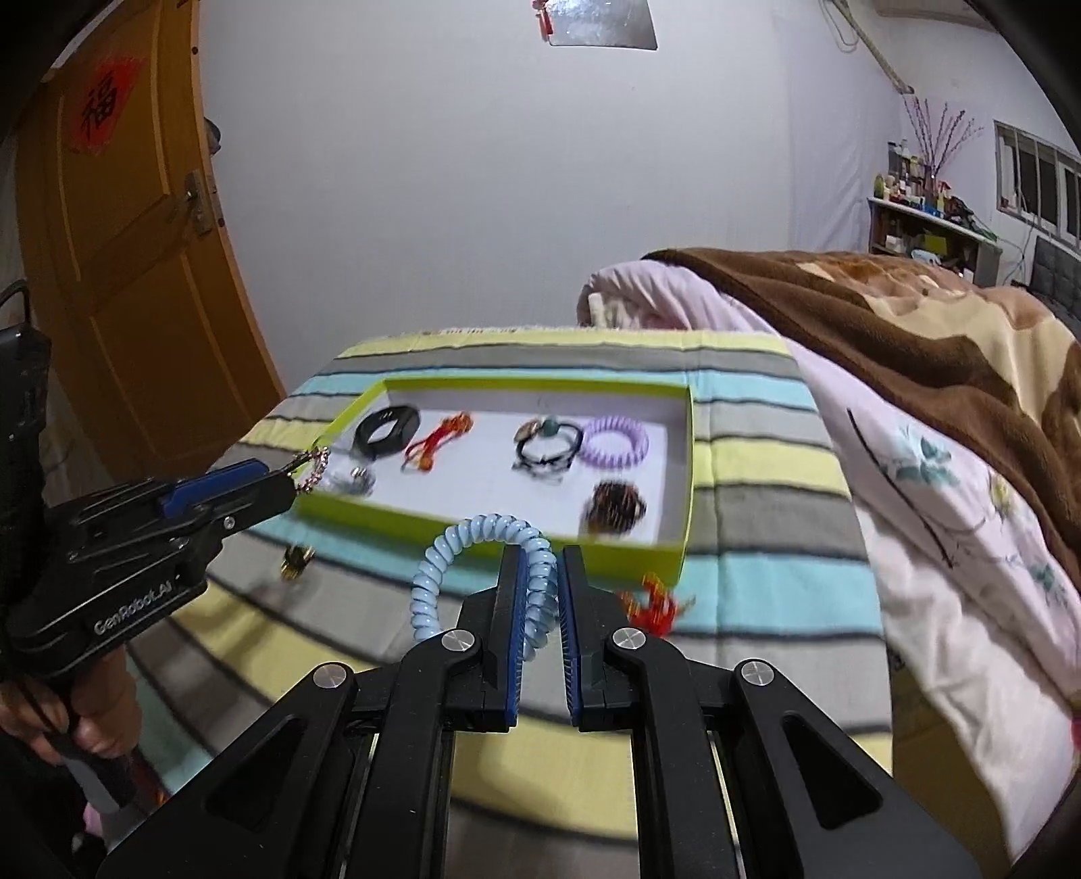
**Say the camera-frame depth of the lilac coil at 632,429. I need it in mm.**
299 millimetres

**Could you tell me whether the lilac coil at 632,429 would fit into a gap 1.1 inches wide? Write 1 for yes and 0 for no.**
0

